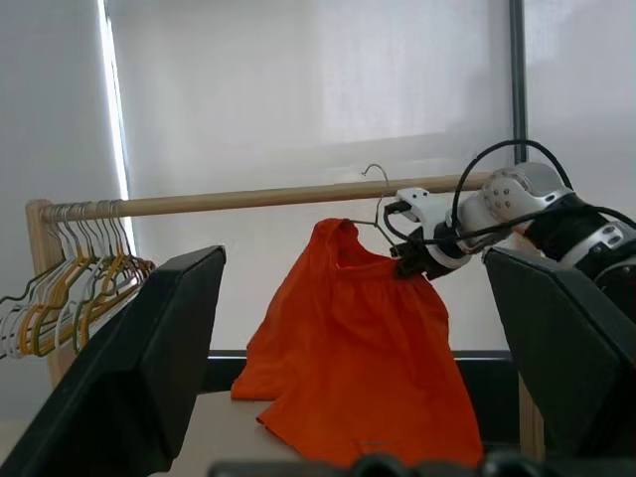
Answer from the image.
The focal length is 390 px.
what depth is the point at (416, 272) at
52.5 centimeters from the camera.

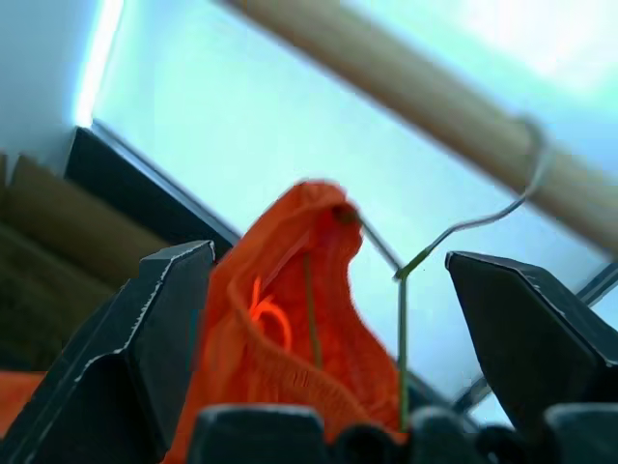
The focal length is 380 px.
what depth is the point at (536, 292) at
7.2 centimeters from the camera.

